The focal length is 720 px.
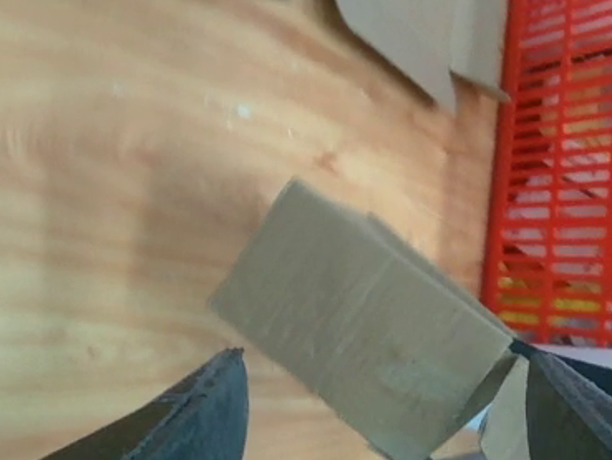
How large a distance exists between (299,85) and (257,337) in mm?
209

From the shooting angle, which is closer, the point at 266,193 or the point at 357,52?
the point at 266,193

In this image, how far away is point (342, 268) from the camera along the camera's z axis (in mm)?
261

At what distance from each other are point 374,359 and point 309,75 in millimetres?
237

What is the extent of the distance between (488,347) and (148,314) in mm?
174

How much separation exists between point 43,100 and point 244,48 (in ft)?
0.410

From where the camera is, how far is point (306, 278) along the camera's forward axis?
0.266m

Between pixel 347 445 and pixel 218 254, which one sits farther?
pixel 347 445

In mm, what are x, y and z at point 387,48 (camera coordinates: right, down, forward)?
(55, -119, 478)

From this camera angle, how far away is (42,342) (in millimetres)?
304

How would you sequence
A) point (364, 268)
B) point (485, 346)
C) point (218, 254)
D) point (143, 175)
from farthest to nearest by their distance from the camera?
1. point (218, 254)
2. point (143, 175)
3. point (364, 268)
4. point (485, 346)

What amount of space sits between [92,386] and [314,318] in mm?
118

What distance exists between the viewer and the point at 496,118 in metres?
0.650

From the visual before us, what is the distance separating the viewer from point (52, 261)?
1.015 ft

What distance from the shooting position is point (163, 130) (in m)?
0.357

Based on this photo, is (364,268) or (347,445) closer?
(364,268)

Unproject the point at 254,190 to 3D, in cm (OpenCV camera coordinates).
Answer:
(-2.7, -2.1, 40.3)

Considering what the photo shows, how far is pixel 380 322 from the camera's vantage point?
252 mm

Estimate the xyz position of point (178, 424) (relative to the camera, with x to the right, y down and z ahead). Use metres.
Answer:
(-0.018, 0.027, 0.102)

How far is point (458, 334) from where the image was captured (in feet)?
0.789

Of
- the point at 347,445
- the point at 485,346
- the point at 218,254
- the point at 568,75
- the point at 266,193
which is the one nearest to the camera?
the point at 485,346

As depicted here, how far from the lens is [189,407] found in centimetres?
10.8

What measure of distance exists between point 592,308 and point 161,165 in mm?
356
